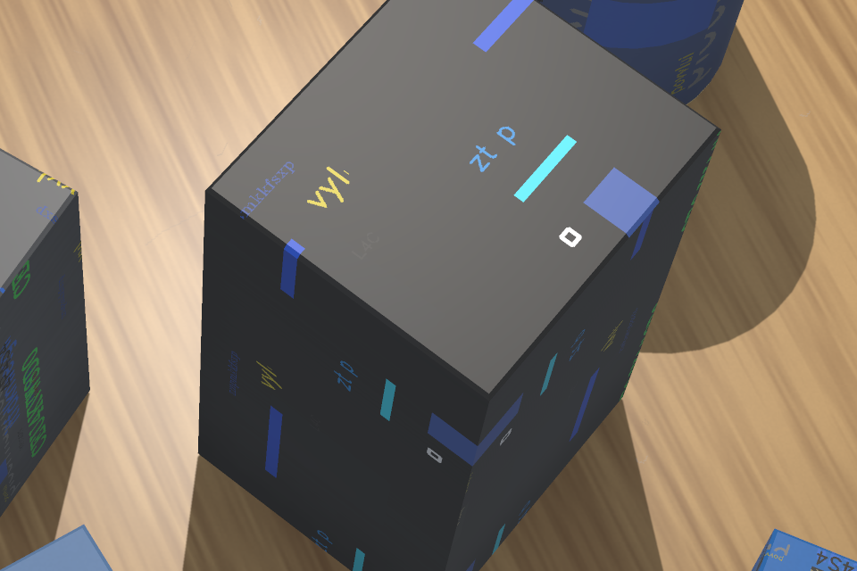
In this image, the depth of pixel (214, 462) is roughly 61 centimeters.
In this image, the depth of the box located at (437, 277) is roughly 49 centimeters.
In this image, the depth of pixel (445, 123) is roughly 51 centimeters.
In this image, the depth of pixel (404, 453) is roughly 53 centimeters.
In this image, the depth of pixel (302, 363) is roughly 53 centimeters.
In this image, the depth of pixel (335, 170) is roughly 50 centimeters.
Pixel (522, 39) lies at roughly 52 centimeters from the camera.
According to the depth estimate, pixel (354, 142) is 50 centimeters from the camera.
